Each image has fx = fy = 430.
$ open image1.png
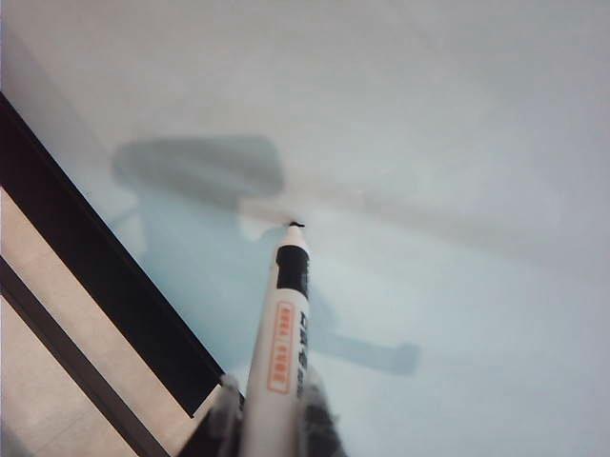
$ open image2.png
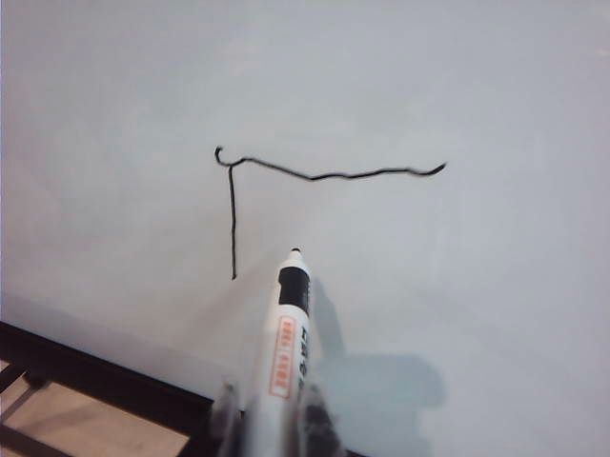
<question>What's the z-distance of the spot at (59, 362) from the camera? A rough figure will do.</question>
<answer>Close to 17 inches.</answer>
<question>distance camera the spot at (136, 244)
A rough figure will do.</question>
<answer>12 inches or so.</answer>
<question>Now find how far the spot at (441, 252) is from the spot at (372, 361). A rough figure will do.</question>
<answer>About 4 inches apart.</answer>
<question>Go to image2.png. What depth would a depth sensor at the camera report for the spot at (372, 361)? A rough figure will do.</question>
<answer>11 inches or so.</answer>
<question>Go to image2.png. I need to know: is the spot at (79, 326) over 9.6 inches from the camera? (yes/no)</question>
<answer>Yes.</answer>
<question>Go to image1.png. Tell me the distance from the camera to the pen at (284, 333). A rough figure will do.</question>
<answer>I'd say 5 inches.</answer>
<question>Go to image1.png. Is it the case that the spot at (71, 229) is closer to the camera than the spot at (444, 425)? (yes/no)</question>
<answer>No.</answer>
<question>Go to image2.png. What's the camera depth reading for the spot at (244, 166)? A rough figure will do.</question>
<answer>That's 9 inches.</answer>
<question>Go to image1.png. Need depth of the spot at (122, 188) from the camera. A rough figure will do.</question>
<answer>Estimated at 10 inches.</answer>
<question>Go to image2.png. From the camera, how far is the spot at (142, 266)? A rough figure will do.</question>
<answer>It's roughly 13 inches from the lens.</answer>
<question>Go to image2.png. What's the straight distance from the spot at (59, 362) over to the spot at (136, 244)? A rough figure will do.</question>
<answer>Straight line: 9 inches.</answer>
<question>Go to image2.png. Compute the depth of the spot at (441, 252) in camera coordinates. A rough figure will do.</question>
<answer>About 9 inches from the camera.</answer>
